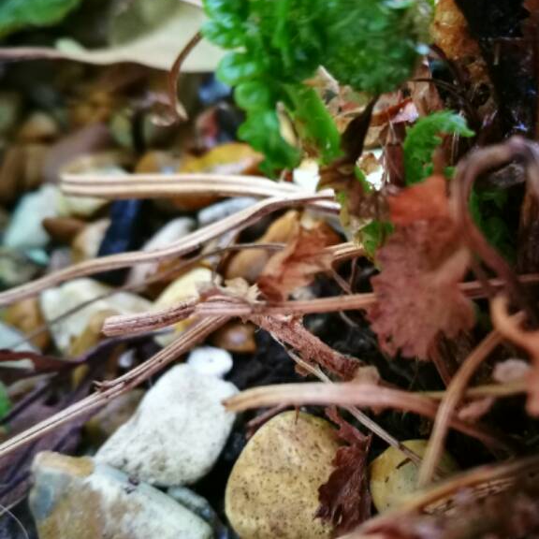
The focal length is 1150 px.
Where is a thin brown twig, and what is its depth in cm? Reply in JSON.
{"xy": [345, 400], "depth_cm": 16.0}
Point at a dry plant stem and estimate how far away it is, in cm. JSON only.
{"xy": [293, 308], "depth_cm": 17.9}
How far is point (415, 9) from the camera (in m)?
0.168
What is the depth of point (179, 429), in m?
0.228
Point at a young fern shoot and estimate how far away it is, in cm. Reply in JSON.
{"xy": [309, 32], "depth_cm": 16.8}
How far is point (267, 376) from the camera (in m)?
0.239
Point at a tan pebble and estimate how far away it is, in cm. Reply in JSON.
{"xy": [400, 473], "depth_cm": 19.3}
